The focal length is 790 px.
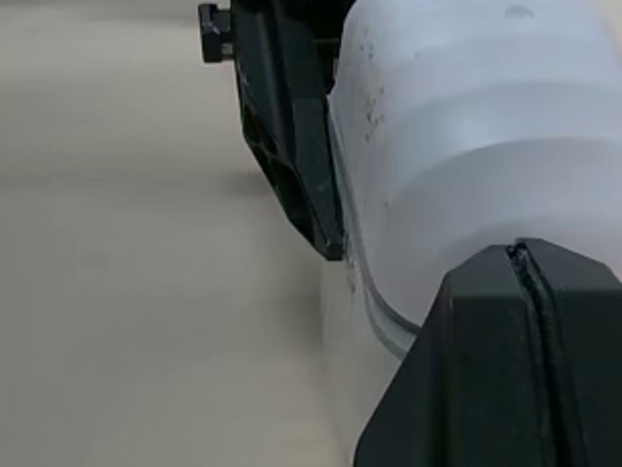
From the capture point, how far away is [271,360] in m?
0.20

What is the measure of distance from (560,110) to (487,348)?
43 millimetres

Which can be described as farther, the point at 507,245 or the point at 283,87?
the point at 283,87

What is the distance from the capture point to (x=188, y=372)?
0.668 ft

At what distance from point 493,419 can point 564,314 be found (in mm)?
13

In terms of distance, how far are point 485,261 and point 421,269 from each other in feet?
0.07

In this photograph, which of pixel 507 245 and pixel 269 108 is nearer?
pixel 507 245

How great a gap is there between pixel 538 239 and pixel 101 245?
0.17 meters

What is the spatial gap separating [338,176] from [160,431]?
0.270ft

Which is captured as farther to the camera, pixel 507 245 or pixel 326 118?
pixel 326 118

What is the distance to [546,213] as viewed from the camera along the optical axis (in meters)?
0.09

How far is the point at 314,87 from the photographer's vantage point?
0.16 metres

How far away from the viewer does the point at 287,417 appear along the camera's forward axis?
0.19 metres

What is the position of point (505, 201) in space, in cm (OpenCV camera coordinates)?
(2.4, -0.4, 9.5)

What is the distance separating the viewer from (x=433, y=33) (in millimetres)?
109

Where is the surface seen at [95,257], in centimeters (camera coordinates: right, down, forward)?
(-5.9, 0.7, 23.5)

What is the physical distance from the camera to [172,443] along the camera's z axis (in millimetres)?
189

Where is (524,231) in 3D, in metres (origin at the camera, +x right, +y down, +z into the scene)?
(0.026, 0.000, 0.094)

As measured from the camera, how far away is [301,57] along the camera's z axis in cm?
17.0

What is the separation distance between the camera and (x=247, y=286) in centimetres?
22.4

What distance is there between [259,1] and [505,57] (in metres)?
0.10
